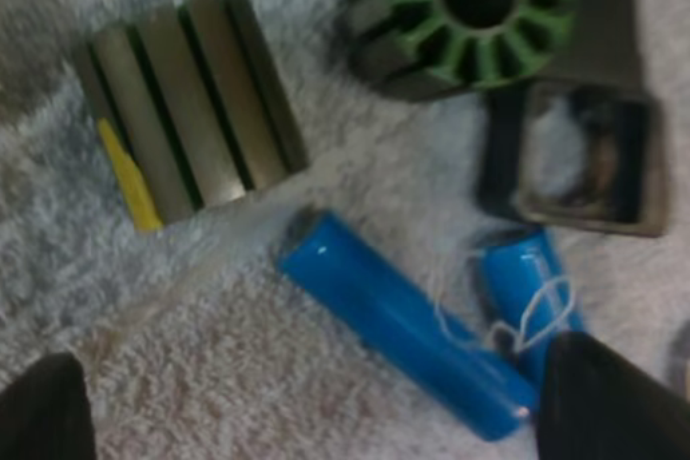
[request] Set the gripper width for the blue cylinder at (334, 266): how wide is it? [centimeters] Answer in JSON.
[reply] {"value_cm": 1.6}
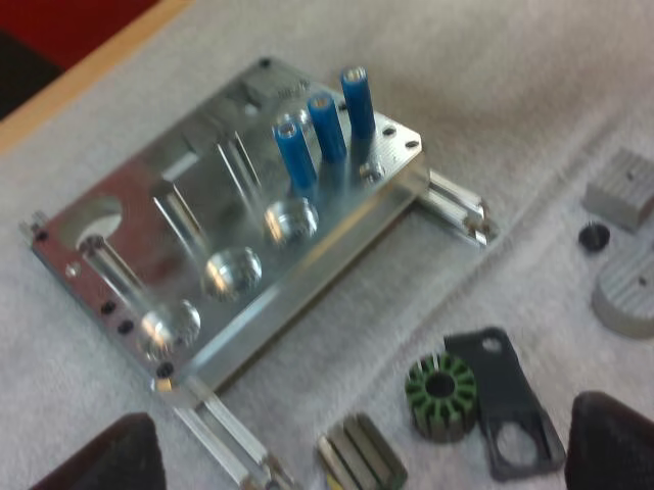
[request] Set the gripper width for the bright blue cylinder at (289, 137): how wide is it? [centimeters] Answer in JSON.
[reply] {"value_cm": 1.7}
